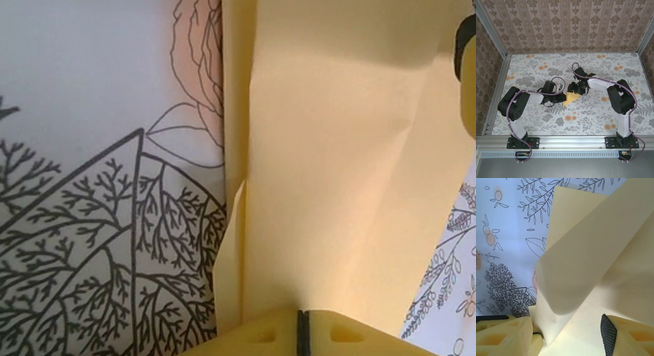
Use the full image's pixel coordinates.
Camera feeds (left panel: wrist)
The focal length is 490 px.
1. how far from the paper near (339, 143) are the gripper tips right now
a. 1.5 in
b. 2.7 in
a
